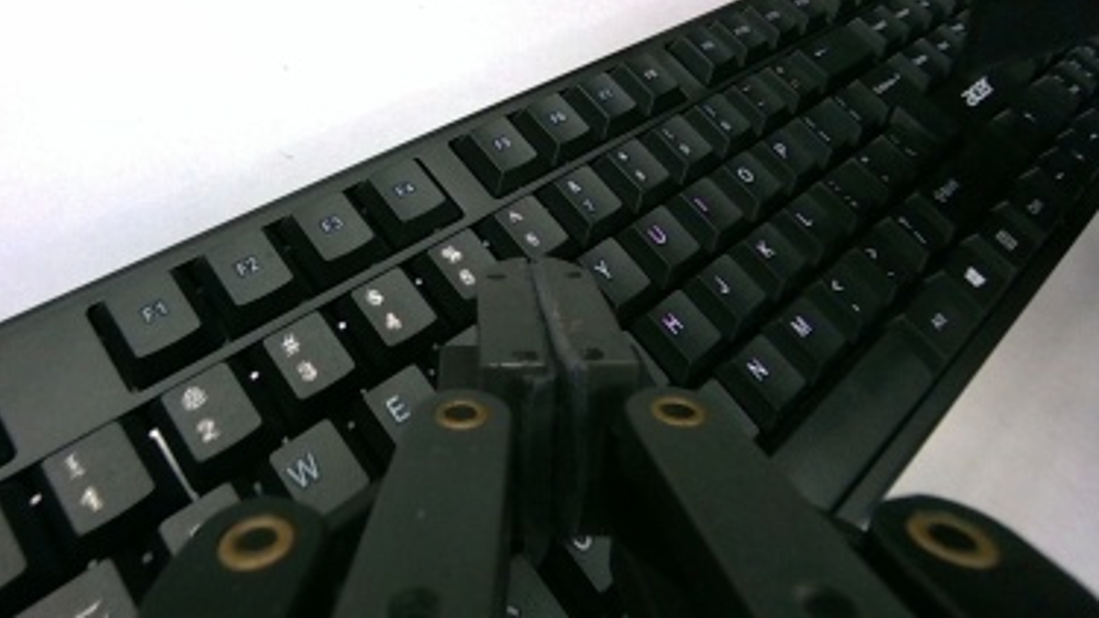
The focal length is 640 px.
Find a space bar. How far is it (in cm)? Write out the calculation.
Position in the image: (836, 440)
Edge pixels: (832, 393), (884, 440)
Apparent size = sqrt((884 - 832)^2 + (440 - 393)^2) = 70 px
Actual size: about 1.5 cm
Depth = focal length * actual size / apparent size = 640 * 1.5 / 70 = 13.7 cm
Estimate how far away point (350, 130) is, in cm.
17.7
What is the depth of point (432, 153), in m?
0.15
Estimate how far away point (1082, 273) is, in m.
0.21
